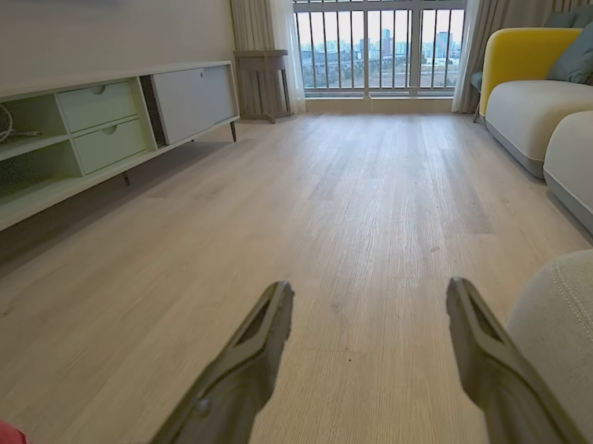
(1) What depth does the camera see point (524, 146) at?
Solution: 1.73 metres.
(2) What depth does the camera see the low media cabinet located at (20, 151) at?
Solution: 1.36 metres.
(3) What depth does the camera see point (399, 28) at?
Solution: 3.83 metres.
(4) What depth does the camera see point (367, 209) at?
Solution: 1.58 metres.
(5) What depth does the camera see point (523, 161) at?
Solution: 1.77 metres.
